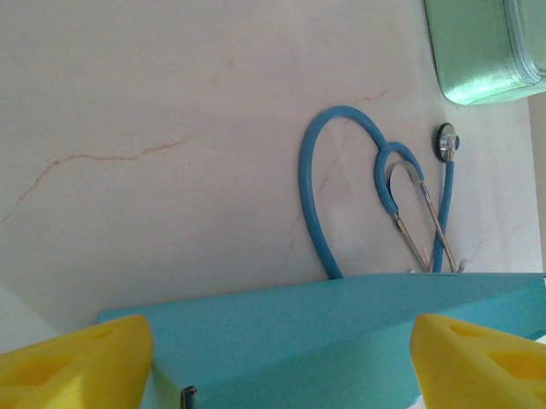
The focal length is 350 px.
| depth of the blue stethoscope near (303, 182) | 0.26m |
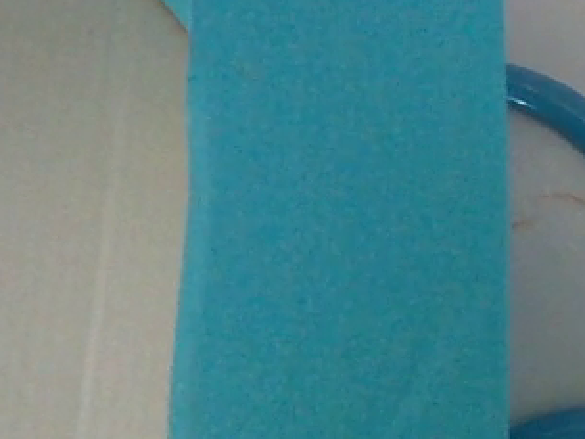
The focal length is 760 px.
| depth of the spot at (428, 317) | 0.06m |
